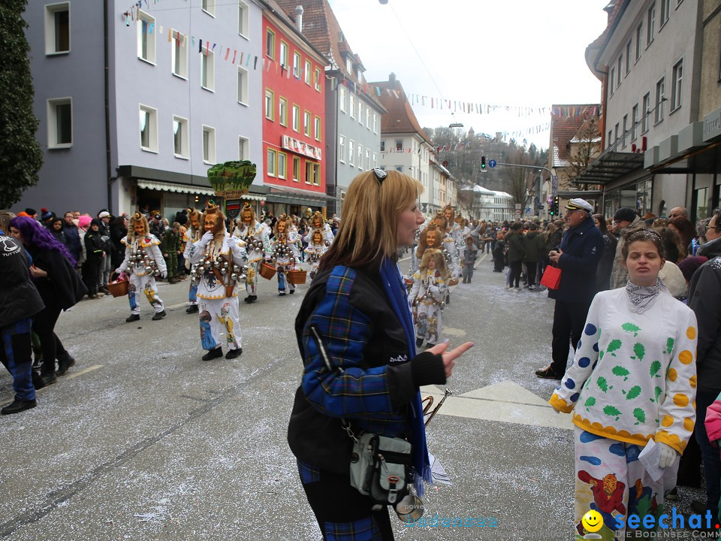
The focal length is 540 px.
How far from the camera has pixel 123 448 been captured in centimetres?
435

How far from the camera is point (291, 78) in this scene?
113 feet

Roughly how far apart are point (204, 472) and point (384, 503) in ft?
8.39

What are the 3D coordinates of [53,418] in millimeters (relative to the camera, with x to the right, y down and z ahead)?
(-2874, 1382, 5019)

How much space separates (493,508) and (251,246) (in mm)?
9643

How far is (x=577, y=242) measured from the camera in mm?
5966

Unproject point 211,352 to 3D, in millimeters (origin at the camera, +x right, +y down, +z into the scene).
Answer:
(-1964, 1072, 7094)

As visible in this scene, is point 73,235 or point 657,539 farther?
point 73,235

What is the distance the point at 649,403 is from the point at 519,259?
13.2m

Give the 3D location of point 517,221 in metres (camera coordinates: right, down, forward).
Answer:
(4.86, -1.53, 16.90)

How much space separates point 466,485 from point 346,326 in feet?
8.64

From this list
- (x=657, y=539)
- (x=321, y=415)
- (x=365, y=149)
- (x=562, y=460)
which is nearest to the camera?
(x=321, y=415)

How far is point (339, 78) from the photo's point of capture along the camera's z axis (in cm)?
4060

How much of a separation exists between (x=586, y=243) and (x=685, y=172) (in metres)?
9.29

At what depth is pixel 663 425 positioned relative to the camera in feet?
8.33

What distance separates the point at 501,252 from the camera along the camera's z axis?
73.7 ft

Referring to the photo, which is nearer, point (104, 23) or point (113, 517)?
point (113, 517)

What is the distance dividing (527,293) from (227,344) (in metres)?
10.1

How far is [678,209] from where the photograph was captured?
6.15 m

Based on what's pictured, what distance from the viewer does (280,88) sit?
3273 cm

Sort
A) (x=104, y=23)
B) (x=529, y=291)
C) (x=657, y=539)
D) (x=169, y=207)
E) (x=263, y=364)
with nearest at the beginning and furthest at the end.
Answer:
1. (x=657, y=539)
2. (x=263, y=364)
3. (x=529, y=291)
4. (x=104, y=23)
5. (x=169, y=207)

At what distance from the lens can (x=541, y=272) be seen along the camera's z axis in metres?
17.0
